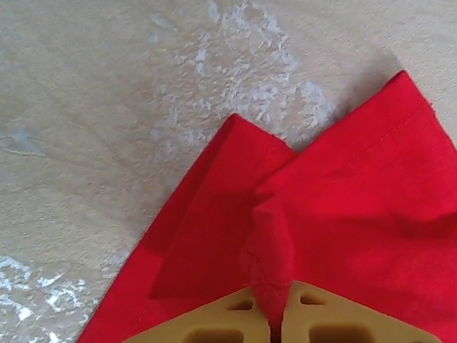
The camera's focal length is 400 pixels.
From the wrist camera view, how far is the t-shirt @ (x=397, y=219) from the fingertips in centimetres? Leave out the unit. 7.6
